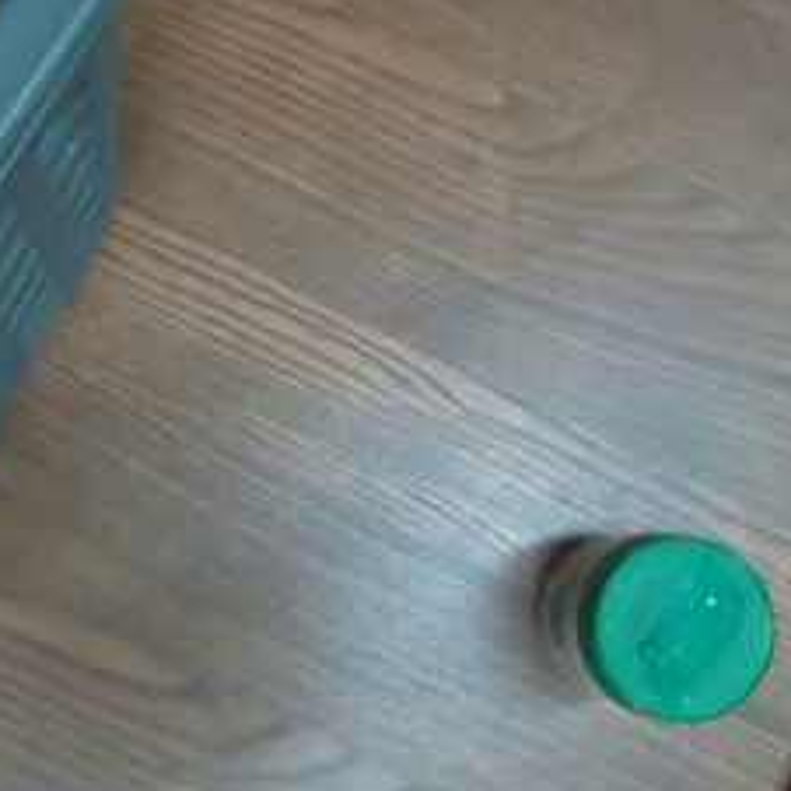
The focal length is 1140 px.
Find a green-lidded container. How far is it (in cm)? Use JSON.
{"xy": [652, 600], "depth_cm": 39.5}
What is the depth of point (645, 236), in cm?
49.8
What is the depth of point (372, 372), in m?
0.481
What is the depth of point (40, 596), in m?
0.461
